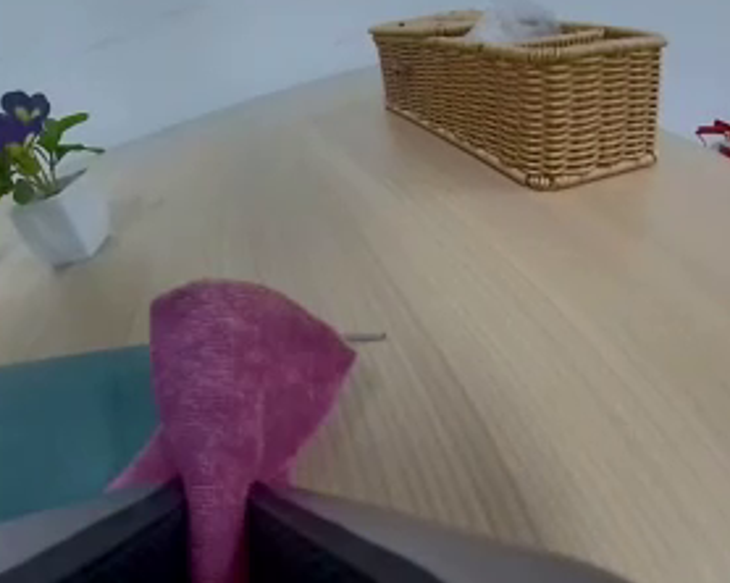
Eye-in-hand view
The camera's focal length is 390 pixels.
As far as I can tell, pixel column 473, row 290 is 207 mm from the camera.
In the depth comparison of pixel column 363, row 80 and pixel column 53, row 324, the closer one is pixel column 53, row 324.
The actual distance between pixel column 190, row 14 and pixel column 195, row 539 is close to 919 mm.
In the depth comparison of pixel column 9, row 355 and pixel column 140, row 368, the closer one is pixel column 140, row 368.
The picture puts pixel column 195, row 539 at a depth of 83 mm.
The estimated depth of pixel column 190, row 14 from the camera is 665 mm.
